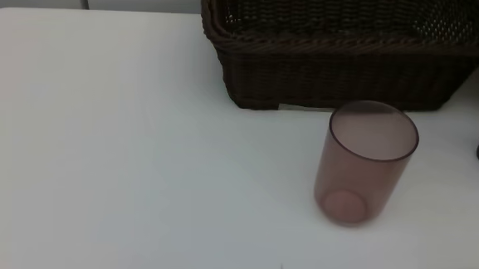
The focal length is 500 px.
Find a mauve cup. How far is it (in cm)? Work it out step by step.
Position in the image: (372, 139)
Edge pixels: (327, 216), (388, 106)
Apparent size = √((388 - 327)² + (216 - 106)²) = 126 px
Actual size ≈ 10.4 cm
Depth = focal length × actual size / apparent size = 500 × 10.4 / 126 = 41.3 cm
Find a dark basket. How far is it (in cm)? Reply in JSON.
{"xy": [329, 42], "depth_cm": 45.8}
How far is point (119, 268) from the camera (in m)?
0.407
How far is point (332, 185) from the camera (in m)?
0.415
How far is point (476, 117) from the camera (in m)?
0.550
